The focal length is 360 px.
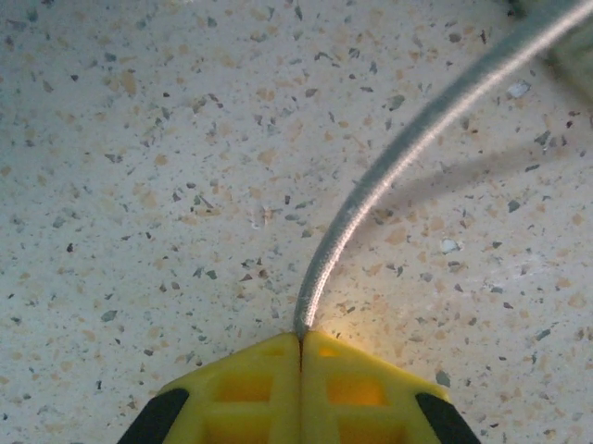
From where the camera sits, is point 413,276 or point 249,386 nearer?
point 249,386

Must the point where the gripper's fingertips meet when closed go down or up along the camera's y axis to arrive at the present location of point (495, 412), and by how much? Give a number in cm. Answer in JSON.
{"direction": "down", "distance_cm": 1.8}

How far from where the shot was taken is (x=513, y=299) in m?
0.093

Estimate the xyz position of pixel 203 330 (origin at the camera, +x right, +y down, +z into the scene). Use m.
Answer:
(-0.024, 0.029, 0.094)

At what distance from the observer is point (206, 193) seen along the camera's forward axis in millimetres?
90

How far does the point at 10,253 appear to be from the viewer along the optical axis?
0.092 meters

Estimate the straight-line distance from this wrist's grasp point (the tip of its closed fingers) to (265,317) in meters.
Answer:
0.013

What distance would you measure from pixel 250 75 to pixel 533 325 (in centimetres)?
9.7

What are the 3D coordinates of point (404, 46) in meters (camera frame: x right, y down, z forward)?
(0.026, -0.042, 0.086)

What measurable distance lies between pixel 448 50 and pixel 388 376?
0.075 metres

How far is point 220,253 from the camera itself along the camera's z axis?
0.092m

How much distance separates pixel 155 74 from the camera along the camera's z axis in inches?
3.41

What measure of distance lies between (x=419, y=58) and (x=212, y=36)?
0.164 feet

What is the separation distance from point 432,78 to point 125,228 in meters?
0.085

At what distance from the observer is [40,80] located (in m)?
0.087

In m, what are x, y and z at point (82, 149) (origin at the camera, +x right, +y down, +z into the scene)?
(-0.053, -0.018, 0.089)

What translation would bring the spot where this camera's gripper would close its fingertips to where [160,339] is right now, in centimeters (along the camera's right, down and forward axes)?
(-3.7, -0.3, 0.1)

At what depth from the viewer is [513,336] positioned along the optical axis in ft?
0.309

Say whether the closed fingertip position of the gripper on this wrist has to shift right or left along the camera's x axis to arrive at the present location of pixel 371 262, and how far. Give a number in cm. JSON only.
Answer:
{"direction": "right", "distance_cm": 1.8}

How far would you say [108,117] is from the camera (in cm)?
8.8

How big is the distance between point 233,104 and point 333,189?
0.032 metres

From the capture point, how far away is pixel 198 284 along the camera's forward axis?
0.304 ft

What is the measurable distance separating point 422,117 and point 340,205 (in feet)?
0.096

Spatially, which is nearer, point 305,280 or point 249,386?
point 249,386
